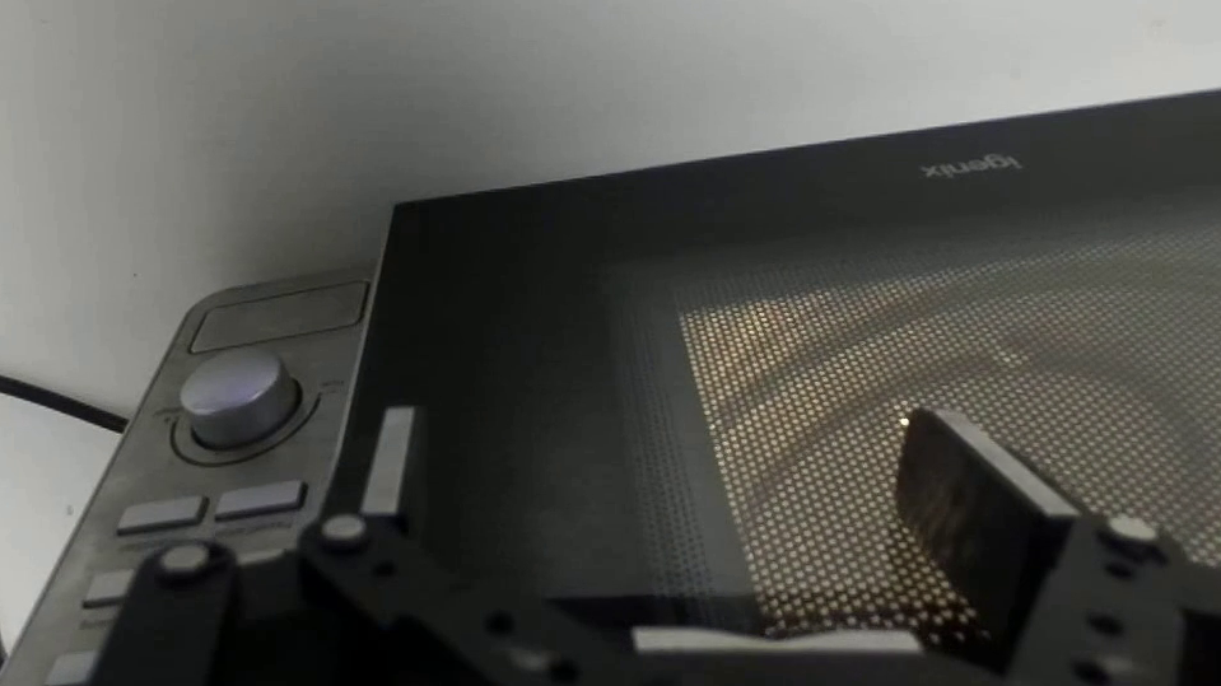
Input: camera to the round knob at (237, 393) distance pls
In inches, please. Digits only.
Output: 9.5
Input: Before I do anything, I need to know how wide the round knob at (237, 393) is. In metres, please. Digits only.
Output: 0.029
